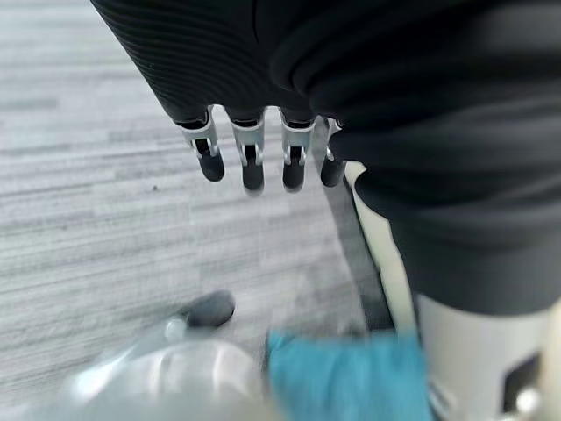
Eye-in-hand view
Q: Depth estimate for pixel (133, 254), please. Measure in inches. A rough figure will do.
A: Maybe 22 inches.
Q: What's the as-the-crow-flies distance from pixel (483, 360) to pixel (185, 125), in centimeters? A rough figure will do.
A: It comes to 14 centimeters.
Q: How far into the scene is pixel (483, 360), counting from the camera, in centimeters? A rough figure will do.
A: The depth is 6 centimeters.
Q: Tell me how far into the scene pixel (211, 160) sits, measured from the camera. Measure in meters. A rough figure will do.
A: Approximately 0.17 meters.
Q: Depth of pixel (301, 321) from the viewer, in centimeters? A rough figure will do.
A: Its depth is about 57 centimeters.
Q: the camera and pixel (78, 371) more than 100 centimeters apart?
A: no
